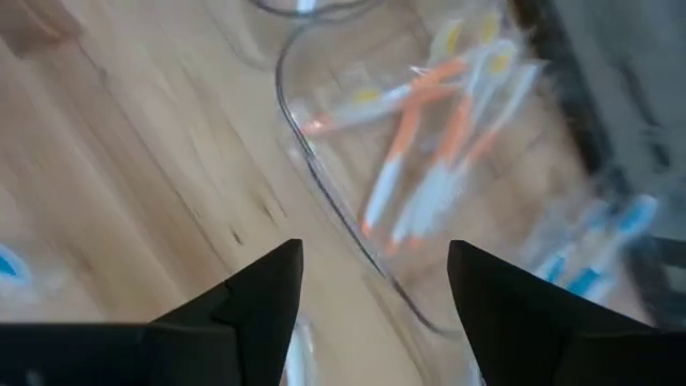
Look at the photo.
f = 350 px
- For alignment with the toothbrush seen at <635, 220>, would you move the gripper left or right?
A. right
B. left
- A
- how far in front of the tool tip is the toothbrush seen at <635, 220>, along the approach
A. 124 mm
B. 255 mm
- A
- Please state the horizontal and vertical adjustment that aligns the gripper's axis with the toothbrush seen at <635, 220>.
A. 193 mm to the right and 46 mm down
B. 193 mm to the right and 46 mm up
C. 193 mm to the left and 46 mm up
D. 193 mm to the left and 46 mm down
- A
